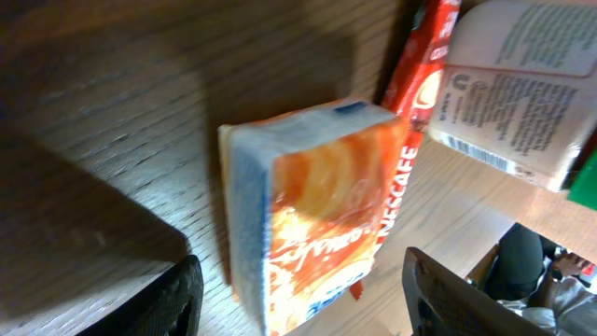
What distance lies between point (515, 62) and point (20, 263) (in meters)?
0.15

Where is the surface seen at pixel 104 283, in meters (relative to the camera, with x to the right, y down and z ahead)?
(-0.053, 0.032, 0.083)

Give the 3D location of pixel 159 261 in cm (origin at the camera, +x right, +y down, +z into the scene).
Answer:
(-4.1, 2.9, 9.1)

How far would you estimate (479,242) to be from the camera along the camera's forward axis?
0.39 metres

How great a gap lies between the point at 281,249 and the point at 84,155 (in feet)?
0.17

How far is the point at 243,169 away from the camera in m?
0.07

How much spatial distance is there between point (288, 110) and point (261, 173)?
33 mm

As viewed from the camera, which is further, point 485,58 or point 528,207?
point 528,207

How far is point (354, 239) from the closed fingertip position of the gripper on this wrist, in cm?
2.3

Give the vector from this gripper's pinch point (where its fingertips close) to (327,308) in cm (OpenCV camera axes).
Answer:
(2.0, 5.3, 9.2)

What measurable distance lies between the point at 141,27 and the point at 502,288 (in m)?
1.65

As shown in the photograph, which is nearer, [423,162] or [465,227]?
[423,162]

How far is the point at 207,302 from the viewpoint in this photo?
114mm

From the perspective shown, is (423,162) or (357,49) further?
(423,162)

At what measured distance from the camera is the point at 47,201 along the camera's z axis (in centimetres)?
6.5

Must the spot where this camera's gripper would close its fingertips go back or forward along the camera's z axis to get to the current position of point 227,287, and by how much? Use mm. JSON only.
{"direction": "forward", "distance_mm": 22}

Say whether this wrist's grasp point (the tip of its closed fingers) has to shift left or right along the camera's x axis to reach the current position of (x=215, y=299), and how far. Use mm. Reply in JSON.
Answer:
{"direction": "left", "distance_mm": 31}

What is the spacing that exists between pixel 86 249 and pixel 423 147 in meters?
0.15

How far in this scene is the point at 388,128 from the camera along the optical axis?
8.6cm

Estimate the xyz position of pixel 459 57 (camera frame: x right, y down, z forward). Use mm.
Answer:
(62, -41, 114)

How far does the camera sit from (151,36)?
0.06 meters

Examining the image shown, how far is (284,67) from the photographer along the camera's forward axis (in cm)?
8.6

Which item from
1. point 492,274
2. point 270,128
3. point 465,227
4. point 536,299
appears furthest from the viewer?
point 492,274

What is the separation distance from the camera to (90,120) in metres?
0.06

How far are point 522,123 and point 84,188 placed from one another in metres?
0.13

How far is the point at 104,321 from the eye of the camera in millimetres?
57

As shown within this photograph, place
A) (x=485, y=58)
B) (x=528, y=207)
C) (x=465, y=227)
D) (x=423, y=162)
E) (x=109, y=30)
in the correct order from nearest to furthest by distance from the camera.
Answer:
1. (x=109, y=30)
2. (x=485, y=58)
3. (x=423, y=162)
4. (x=465, y=227)
5. (x=528, y=207)
